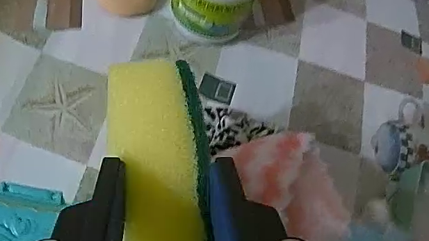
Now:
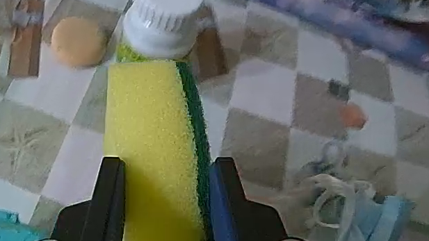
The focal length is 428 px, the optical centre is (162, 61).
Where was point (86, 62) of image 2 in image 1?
[136, 11]
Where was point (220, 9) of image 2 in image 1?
out of view
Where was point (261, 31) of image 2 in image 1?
out of view
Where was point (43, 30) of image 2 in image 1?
out of view
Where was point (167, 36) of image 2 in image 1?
out of view
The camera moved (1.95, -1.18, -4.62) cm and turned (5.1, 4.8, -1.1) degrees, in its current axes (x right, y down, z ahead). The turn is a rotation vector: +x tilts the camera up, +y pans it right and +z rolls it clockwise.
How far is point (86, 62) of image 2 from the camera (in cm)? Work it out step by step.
In image 1: (136, 11)
Lens distortion: small
Corrected for the turn = (136, 11) rotated by (-5.1, -4.8, 1.1) degrees = (101, 48)
Shift in x = 101 − 86 = 15 px
Pixels from centre = 101 − 162 = -61 px
Depth = (focal length × move right − pixels from centre × move ahead) ÷ shift = (428 × 1.95 − (-61) × (-4.62)) ÷ 15 = (834.6 − 281.82) ÷ 15 = 552.78 ÷ 15 = 36.9 cm
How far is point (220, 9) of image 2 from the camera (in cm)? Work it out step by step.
In image 1: out of view, so can't triangulate
Depth ≈ 45.5 cm
